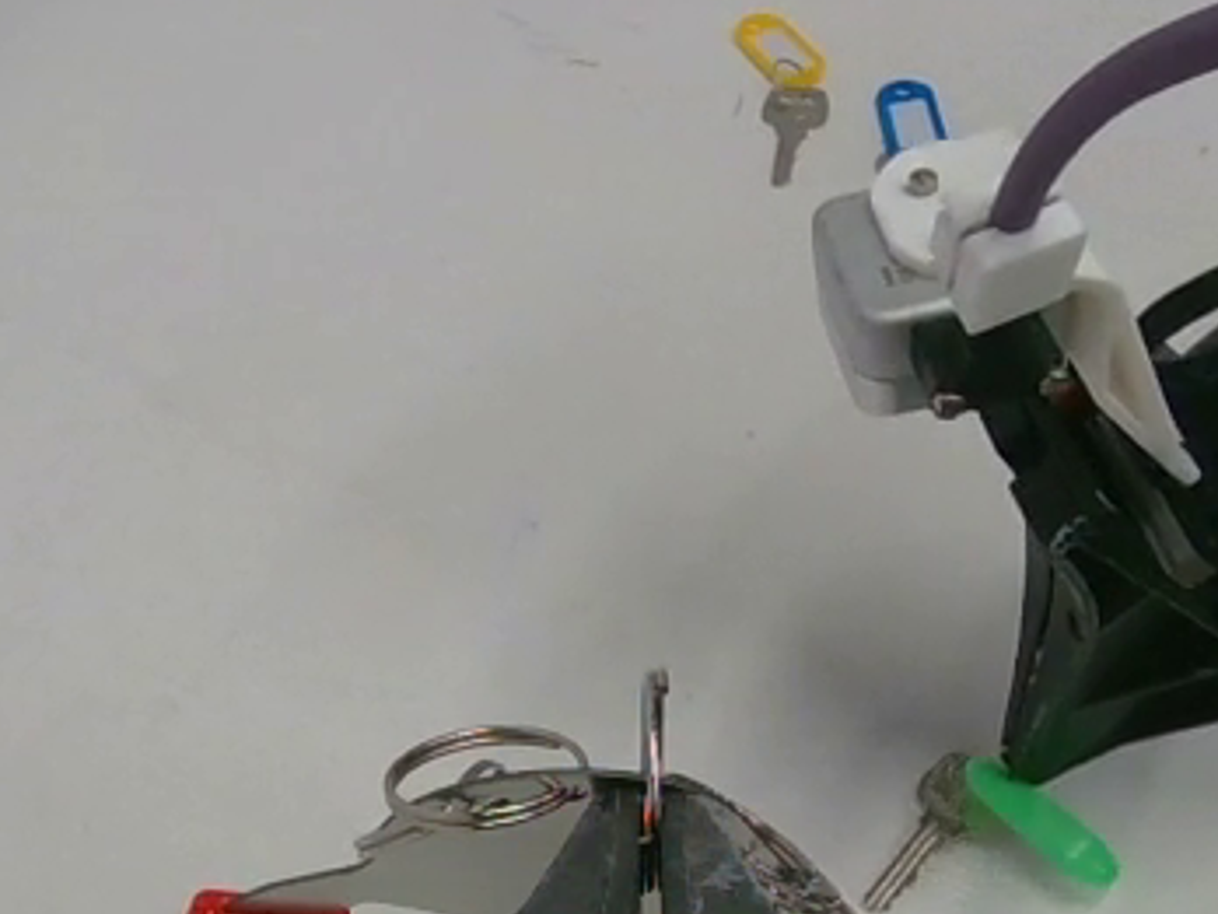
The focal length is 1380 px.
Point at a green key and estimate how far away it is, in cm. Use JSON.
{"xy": [1020, 803], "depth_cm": 36.1}
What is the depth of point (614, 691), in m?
0.41
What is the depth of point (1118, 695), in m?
0.33
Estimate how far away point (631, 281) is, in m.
0.49
